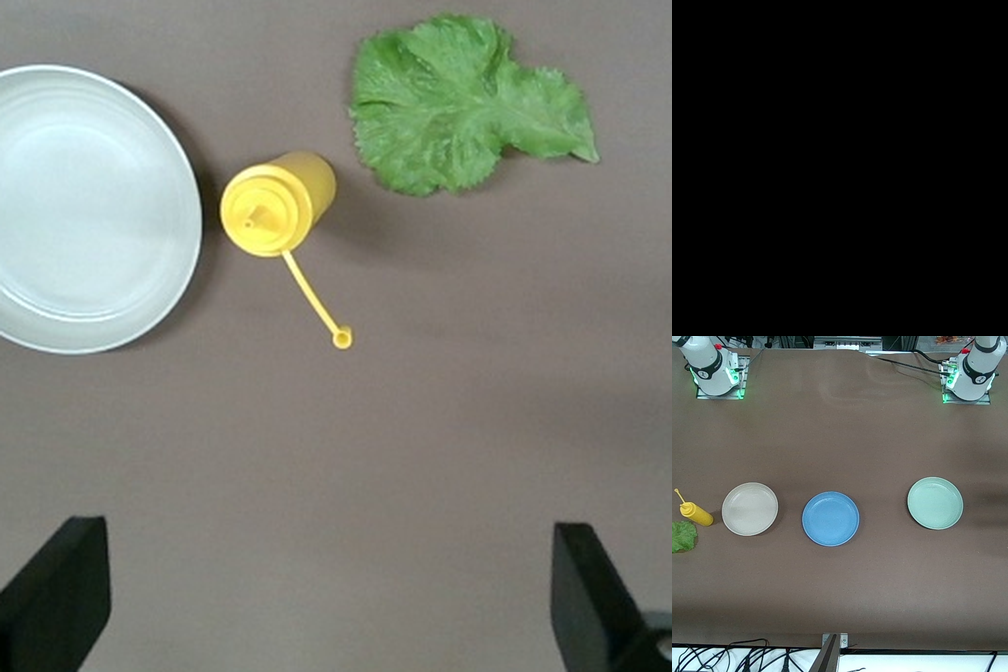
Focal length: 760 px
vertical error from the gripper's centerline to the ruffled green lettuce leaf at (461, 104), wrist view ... Up by 12.4 centimeters
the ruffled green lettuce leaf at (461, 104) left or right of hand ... Right
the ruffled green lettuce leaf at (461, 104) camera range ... 49.8 centimeters
